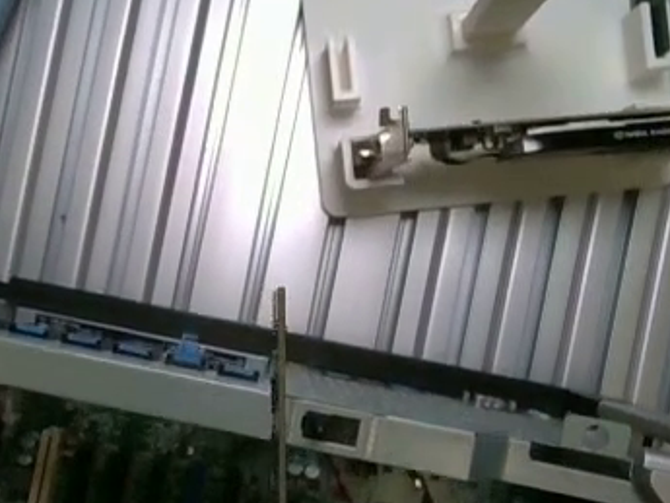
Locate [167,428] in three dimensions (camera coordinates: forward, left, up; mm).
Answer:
(409, 92, -97)

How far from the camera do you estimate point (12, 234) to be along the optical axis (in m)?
0.423

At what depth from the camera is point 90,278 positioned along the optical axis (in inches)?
16.73

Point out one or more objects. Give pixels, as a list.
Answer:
- ram (280,441)
- open case (94,333)

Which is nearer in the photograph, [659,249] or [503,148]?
[503,148]

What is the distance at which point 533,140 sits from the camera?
1.238 feet

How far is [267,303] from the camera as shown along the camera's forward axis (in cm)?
43.4

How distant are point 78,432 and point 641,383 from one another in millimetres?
316

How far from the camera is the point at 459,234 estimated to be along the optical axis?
451 mm

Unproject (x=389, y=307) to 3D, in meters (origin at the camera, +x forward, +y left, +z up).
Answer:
(0.443, -0.030, -0.032)

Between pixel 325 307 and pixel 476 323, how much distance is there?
86 mm

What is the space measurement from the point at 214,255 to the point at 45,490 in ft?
0.522

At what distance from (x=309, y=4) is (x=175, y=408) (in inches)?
10.68

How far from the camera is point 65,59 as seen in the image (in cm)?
43.3

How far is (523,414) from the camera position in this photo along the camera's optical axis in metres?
0.393

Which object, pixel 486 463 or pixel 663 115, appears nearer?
pixel 486 463

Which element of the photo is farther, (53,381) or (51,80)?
(51,80)

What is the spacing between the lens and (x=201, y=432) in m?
0.410
